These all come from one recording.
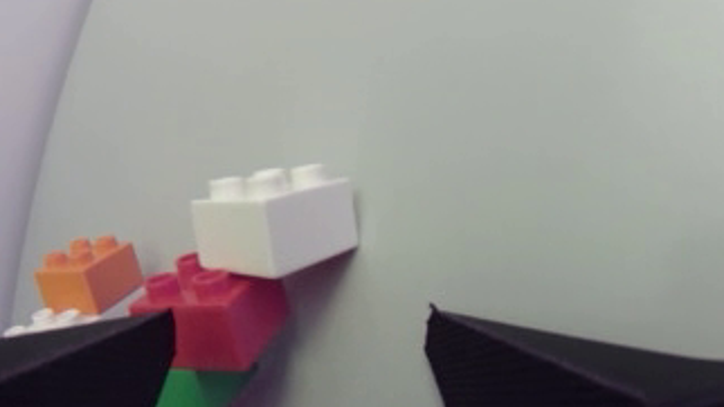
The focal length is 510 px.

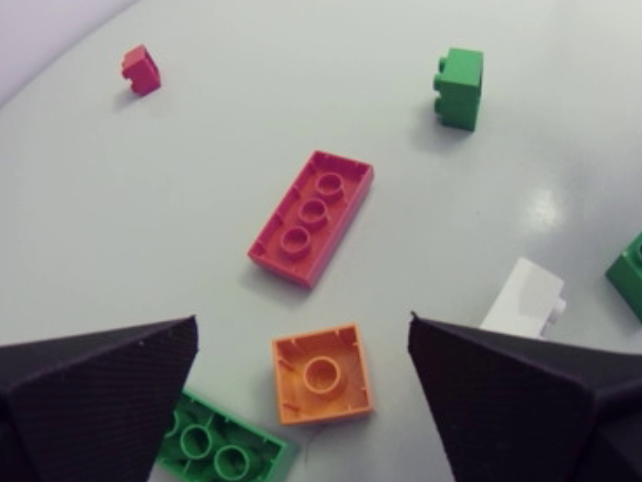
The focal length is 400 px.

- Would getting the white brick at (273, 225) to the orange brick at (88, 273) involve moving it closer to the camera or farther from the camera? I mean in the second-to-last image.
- farther
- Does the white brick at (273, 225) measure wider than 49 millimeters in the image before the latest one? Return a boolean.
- false
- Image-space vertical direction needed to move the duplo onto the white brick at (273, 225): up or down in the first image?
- up
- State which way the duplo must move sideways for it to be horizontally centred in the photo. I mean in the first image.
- right
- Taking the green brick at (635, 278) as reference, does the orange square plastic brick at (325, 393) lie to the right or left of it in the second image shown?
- left
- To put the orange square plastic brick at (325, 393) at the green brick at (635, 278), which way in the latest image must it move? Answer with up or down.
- up
